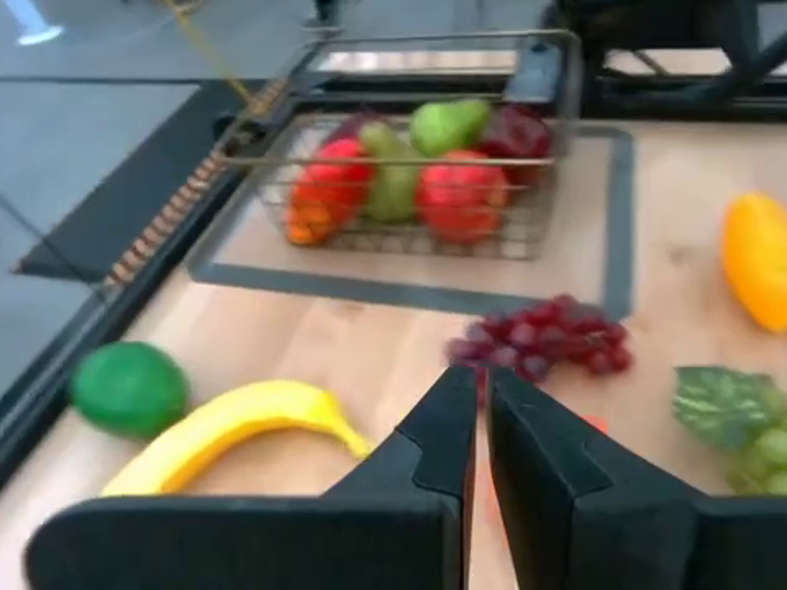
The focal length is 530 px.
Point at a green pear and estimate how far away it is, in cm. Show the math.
Location: (395, 179)
Opposite edges: (388, 125), (396, 220)
Span in pixels = sqrt((396 - 388)^2 + (220 - 125)^2) = 95 px
Real span ≈ 8.5 cm
Depth = focal length * real span / span in pixels = 530 * 8.5 / 95 = 47.4 cm
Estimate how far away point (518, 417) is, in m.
0.08
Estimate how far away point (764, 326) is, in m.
0.39
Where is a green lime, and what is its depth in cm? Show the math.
Location: (130, 387)
Opposite edges: (91, 352), (167, 427)
Span in pixels = sqrt((167 - 91)^2 + (427 - 352)^2) = 107 px
Real span ≈ 7.7 cm
Depth = focal length * real span / span in pixels = 530 * 7.7 / 107 = 38.1 cm
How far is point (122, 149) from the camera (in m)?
2.51
